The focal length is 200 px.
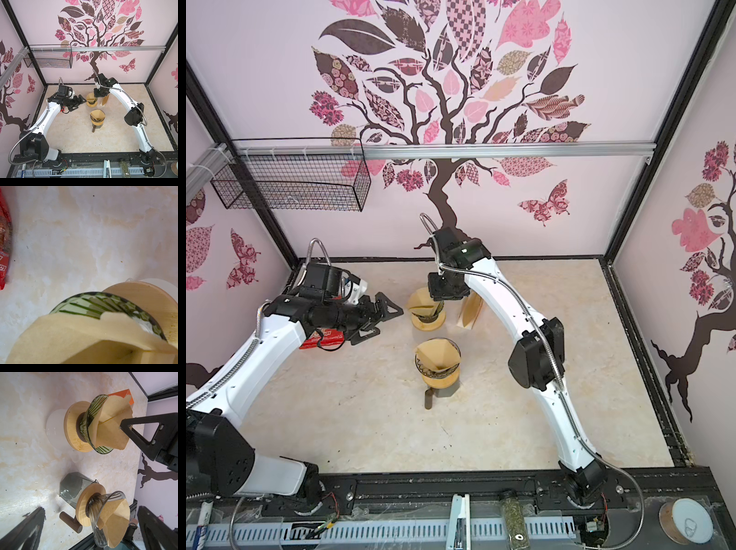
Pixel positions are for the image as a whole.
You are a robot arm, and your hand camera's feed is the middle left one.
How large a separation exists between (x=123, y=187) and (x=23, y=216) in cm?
17.5

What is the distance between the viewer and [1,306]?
1.321 ft

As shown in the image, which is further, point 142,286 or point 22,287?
point 22,287

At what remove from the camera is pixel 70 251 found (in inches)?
12.48

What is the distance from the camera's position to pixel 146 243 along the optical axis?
24.9 centimetres

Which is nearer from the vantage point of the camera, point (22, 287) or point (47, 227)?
point (47, 227)

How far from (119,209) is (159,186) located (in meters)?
0.061

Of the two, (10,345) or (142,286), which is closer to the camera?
(142,286)

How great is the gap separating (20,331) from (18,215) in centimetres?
18.0

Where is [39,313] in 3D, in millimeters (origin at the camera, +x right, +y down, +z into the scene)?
(-73, 59, 357)

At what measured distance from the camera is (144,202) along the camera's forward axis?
9.84 inches

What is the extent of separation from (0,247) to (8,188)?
0.091m

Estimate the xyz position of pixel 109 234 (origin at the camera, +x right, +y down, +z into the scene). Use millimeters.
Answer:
(31, -53, 279)

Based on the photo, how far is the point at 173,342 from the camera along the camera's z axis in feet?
0.461

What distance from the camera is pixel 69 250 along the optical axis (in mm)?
319

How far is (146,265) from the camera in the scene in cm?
25.0

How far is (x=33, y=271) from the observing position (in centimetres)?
35.9
